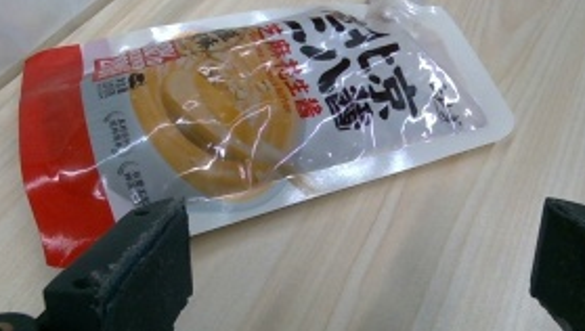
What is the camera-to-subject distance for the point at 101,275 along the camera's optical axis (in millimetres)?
67

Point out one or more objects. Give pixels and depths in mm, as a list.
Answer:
- spouted pouch (267, 109): 150 mm

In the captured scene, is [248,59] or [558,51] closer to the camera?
[248,59]

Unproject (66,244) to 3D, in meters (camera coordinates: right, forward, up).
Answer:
(-0.062, 0.128, -0.022)

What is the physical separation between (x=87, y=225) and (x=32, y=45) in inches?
3.38

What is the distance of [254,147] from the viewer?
0.145 m

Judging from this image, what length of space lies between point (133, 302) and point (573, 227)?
0.254 feet

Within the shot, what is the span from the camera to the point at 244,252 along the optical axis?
14.4 cm

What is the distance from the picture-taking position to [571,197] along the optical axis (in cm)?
15.7

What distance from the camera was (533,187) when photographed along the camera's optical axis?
15.9 cm

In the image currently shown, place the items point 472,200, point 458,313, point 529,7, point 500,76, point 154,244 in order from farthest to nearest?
1. point 529,7
2. point 500,76
3. point 472,200
4. point 458,313
5. point 154,244

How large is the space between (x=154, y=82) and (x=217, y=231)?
5.3 cm

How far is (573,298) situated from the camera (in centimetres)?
7.9

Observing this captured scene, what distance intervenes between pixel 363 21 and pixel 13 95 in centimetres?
13.3

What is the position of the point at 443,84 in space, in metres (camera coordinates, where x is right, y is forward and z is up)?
(0.056, 0.168, 0.030)

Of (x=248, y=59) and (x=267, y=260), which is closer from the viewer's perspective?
(x=267, y=260)

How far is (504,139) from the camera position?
6.73 inches

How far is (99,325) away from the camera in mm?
63
